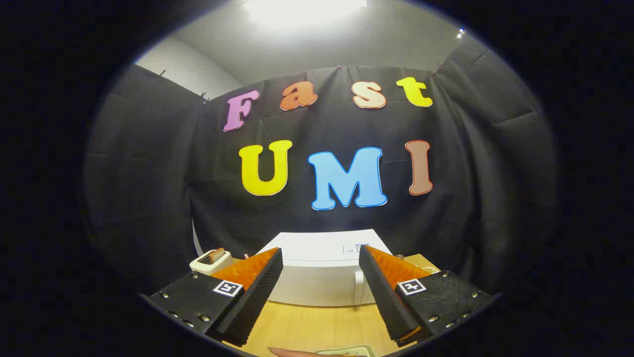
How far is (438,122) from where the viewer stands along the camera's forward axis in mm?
652

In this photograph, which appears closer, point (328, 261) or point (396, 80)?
point (328, 261)

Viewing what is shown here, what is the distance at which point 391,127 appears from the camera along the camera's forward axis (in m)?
0.68

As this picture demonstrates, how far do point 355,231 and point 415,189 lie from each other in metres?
0.35

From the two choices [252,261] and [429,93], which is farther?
[429,93]

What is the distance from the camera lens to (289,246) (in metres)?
0.48

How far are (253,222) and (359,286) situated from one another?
60.7 centimetres

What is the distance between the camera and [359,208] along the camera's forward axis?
0.68m

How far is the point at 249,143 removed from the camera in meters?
0.79

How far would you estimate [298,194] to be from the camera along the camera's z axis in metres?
0.72

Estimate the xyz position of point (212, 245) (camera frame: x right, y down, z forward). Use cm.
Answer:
(-67.6, 42.9, 77.8)

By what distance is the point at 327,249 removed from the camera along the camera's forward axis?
455 mm

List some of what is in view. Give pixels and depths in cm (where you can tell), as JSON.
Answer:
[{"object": "white microwave", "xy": [325, 273], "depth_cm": 36.7}, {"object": "desk", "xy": [317, 325]}, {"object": "small white toaster", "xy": [212, 260], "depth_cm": 43.6}]

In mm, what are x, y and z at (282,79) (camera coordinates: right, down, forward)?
(-253, -789, 823)

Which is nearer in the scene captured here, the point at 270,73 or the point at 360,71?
the point at 360,71

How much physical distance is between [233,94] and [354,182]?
1074 millimetres

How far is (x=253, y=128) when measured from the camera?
80.0 cm

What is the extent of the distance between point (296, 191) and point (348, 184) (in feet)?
0.77
